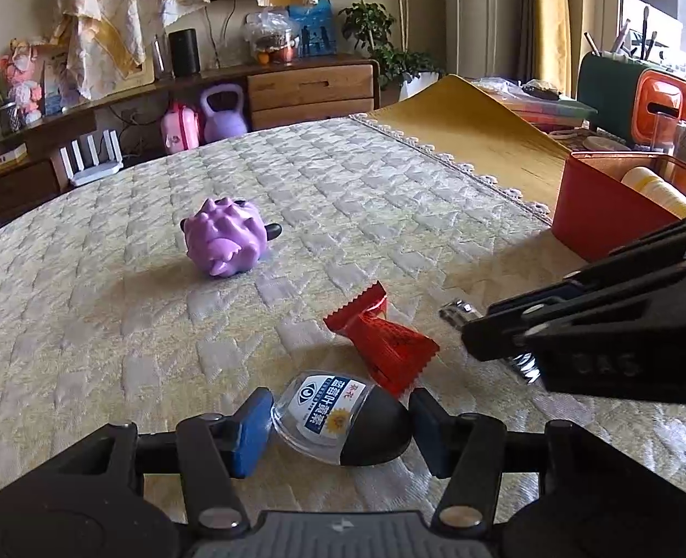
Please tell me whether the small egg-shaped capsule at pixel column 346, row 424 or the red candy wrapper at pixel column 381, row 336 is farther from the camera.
red candy wrapper
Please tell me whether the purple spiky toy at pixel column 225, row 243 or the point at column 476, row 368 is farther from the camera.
purple spiky toy at pixel column 225, row 243
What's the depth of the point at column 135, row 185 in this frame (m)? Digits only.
0.412
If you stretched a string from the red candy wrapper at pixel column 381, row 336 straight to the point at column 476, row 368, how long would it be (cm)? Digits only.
5.0
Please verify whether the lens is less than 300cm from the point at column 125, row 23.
yes
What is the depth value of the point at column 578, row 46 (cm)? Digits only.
131.1
